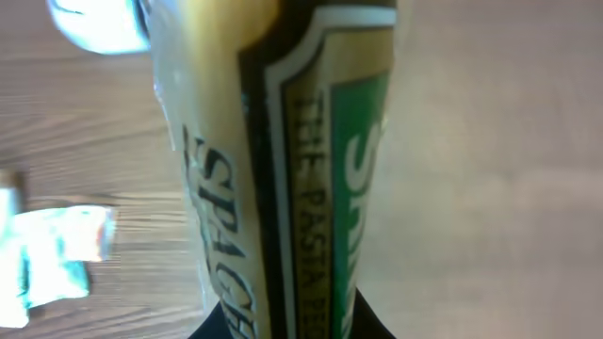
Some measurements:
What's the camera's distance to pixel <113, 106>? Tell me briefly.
Measured from the camera, pixel <113, 106> is 45.3 centimetres away.
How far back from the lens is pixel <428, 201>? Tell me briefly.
The depth of pixel <428, 201> is 43.2 centimetres.
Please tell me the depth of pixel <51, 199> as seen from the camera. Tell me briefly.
Relative to the camera, pixel <51, 199> sits at a depth of 44.4 centimetres.
